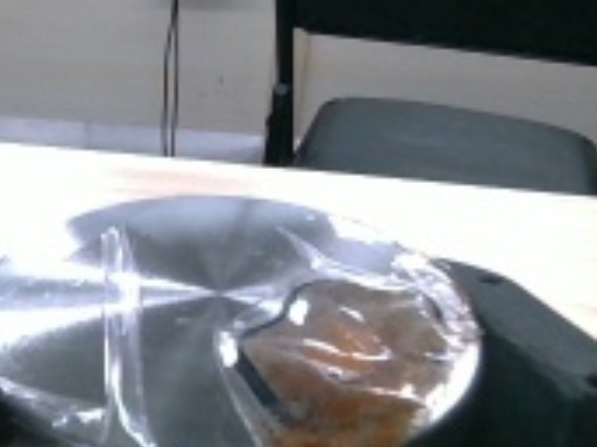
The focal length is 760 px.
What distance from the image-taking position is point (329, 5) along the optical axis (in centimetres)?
89.4

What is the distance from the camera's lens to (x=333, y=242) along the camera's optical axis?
0.100m

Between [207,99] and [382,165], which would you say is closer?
[382,165]

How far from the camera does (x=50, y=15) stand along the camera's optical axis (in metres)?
1.500

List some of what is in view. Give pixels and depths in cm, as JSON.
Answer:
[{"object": "orange jar", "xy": [221, 438], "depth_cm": 6.6}]

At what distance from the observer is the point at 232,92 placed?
1570mm

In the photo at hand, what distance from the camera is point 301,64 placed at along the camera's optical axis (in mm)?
1480

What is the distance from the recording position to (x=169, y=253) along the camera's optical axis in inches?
3.70

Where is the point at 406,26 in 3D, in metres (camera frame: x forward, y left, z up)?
(0.895, -0.112, 0.216)

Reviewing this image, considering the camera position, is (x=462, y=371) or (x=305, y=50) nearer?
(x=462, y=371)

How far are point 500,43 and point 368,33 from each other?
0.457 ft

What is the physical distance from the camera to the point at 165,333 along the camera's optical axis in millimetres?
79

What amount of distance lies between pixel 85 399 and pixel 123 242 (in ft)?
0.100

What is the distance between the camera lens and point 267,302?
0.284ft

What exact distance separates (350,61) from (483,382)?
1423 millimetres

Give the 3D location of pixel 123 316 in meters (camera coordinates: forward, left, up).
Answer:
(0.081, 0.019, -0.010)

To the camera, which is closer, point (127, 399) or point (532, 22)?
point (127, 399)
